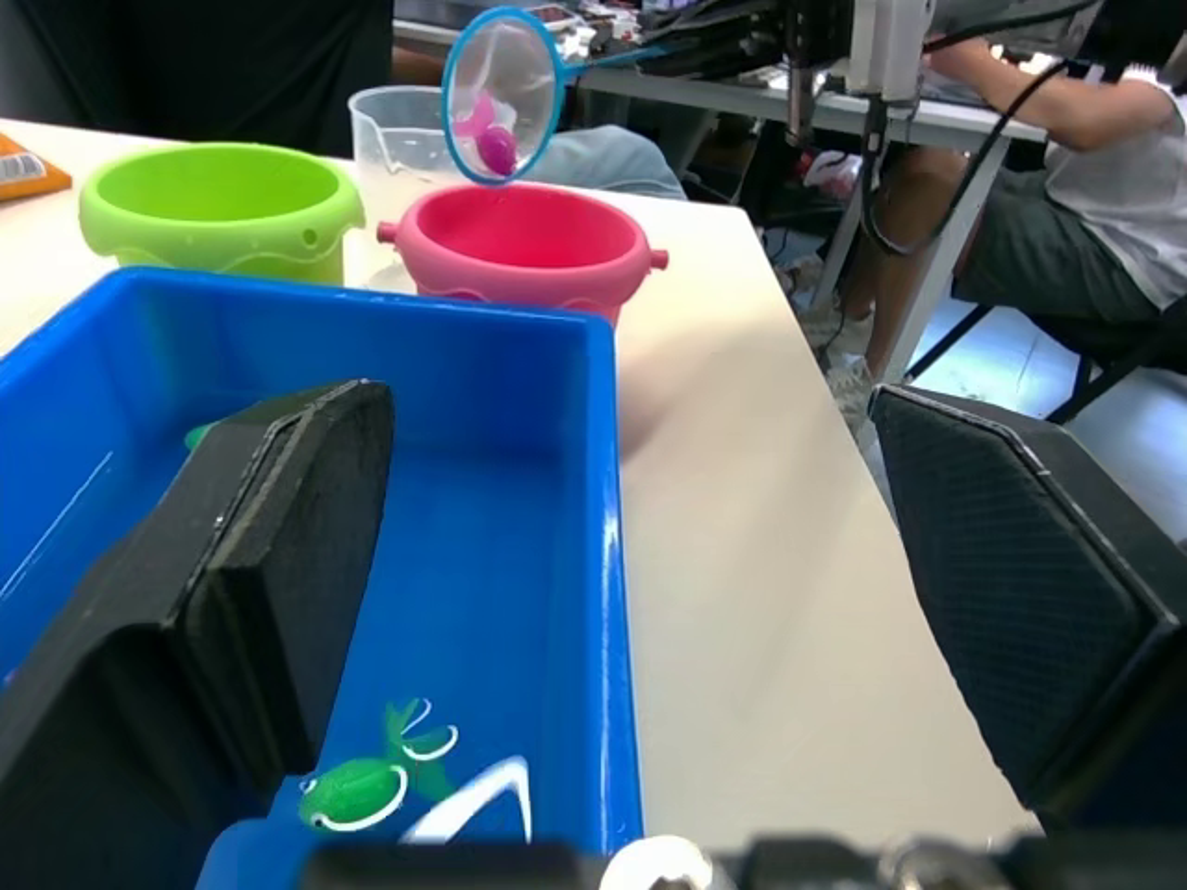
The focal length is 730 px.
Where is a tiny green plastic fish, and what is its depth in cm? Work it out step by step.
Pixel: (360, 792)
Endpoints: (329, 830), (444, 727)
Apparent size = sqrt((444 - 329)**2 + (830 - 727)**2) = 154 px
True size ~ 3.9 cm
Depth = focal length * true size / apparent size = 730 * 3.9 / 154 = 18.5 cm
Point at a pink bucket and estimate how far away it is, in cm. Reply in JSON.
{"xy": [516, 245], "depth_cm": 38.4}
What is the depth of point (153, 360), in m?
0.291
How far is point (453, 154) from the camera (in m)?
0.364
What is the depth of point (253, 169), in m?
0.378
